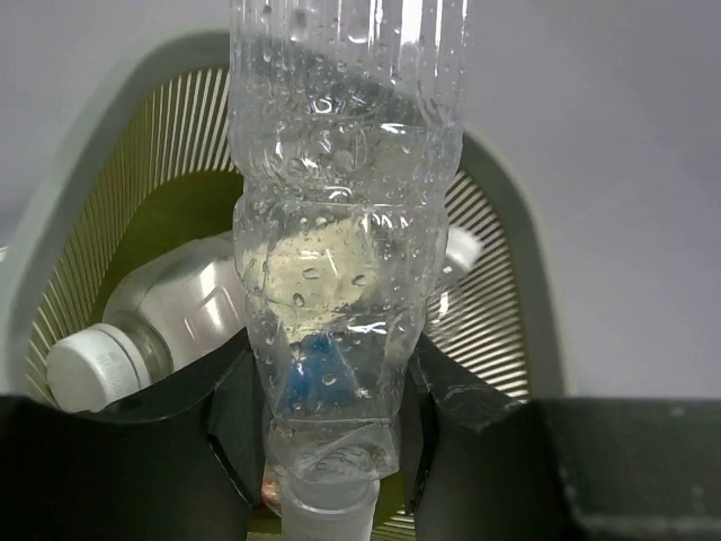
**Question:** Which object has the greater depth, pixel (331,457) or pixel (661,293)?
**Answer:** Pixel (661,293) is more distant.

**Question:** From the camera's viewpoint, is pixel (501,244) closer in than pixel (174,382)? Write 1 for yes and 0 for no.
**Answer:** 0

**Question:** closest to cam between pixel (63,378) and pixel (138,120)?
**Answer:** Pixel (63,378) is nearer the lens.

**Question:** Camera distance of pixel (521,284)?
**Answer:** Maybe 0.284 m.

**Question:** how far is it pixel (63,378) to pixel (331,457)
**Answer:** Roughly 0.109 m in a straight line.

